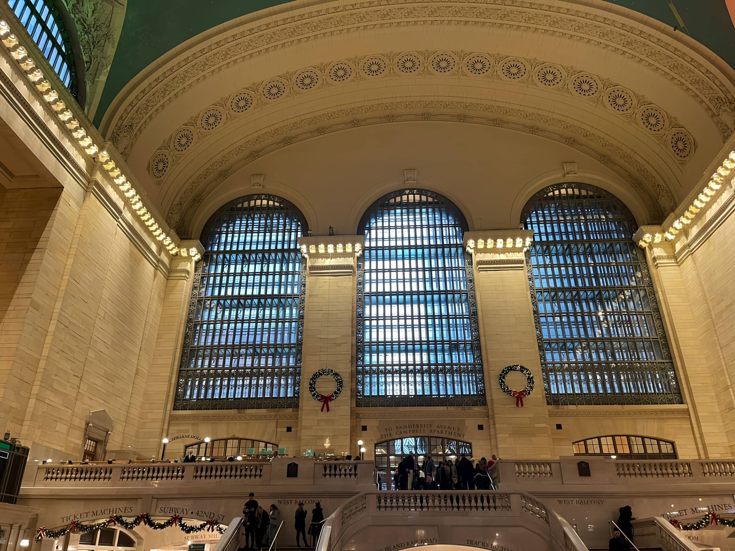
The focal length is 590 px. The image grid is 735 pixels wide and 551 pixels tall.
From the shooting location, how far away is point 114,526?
15234 millimetres

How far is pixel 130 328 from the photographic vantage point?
21.7 m

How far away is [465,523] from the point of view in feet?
41.9

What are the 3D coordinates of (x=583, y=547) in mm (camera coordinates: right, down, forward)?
(3738, 4709, 10133)

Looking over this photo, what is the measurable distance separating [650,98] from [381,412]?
16.5 m

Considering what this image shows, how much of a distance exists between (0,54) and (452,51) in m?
16.9

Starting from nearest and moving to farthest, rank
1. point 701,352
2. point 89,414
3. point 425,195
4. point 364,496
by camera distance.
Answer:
point 364,496 → point 89,414 → point 701,352 → point 425,195

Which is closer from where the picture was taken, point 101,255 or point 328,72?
point 101,255

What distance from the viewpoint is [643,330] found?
23391 mm

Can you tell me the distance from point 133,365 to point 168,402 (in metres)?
2.03

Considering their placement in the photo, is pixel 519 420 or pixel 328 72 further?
pixel 328 72

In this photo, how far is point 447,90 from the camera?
26688mm

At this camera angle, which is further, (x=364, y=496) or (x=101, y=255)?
(x=101, y=255)

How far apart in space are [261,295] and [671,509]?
55.3 ft

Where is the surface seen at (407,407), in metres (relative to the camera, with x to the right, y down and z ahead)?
(1.52, 4.99, 22.22)

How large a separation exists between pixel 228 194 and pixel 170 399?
9.71 m

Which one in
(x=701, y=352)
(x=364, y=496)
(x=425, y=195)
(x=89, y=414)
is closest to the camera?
(x=364, y=496)

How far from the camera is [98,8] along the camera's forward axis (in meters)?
20.3

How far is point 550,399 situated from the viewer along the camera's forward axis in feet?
72.6

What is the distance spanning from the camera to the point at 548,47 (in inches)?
946

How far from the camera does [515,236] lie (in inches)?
971

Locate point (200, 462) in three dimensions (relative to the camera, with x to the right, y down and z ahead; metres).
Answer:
(-4.32, 4.83, 15.18)

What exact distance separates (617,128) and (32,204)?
2276cm
